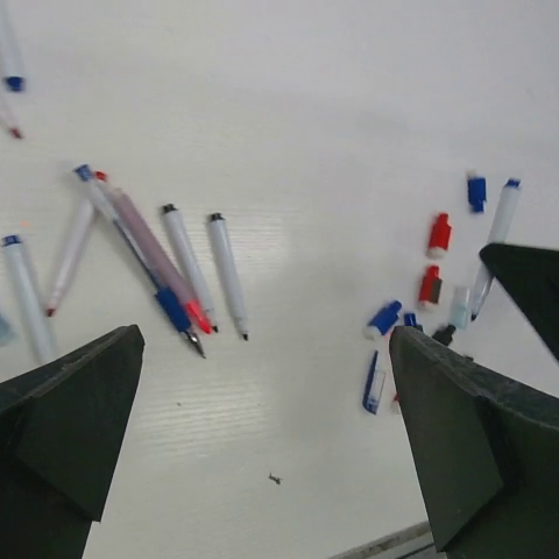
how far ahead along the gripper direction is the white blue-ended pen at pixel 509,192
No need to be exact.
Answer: 282 millimeters from the fingertips.
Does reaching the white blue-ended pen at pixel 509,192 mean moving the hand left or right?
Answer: right
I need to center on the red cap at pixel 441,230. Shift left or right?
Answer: I'm going with right.
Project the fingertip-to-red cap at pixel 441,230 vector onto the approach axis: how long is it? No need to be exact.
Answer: It's 207 millimeters.
